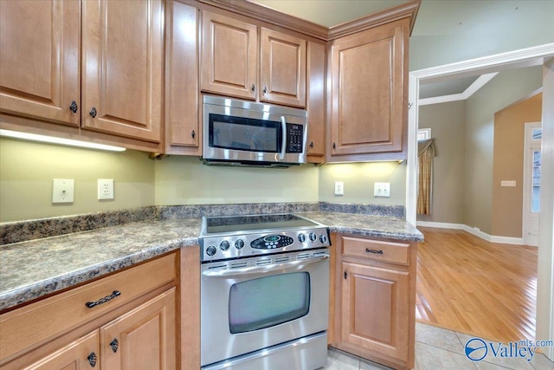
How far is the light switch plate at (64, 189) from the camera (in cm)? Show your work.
Endpoints: (63, 178), (63, 203)
Physical size ≈ 12.3 cm
Size in the image = 203 - 178 = 25 px
Focal length ≈ 230 px
Distance from the camera = focal length × physical size / size in the image = 230 × 12.3 / 25 = 113.2 cm
